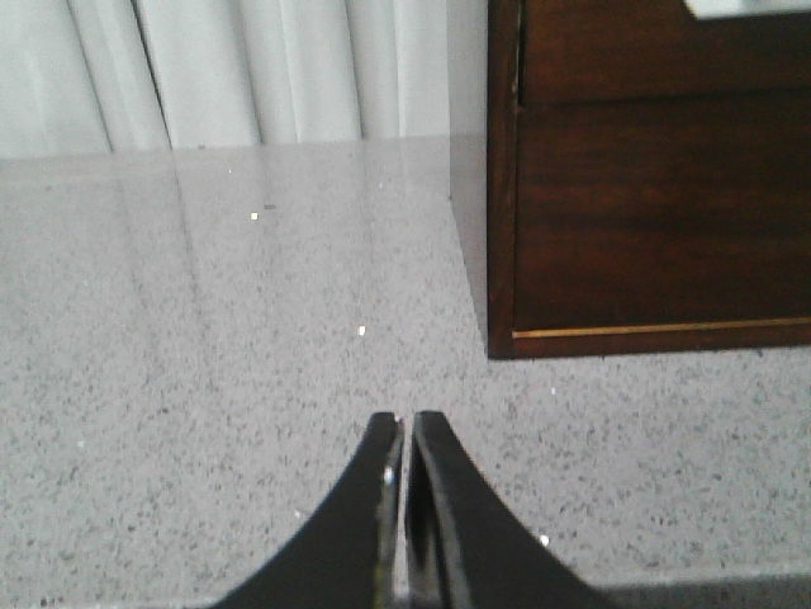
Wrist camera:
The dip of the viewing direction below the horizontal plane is 27°.
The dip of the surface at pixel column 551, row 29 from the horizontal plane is 90°.
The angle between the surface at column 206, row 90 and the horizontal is 88°.
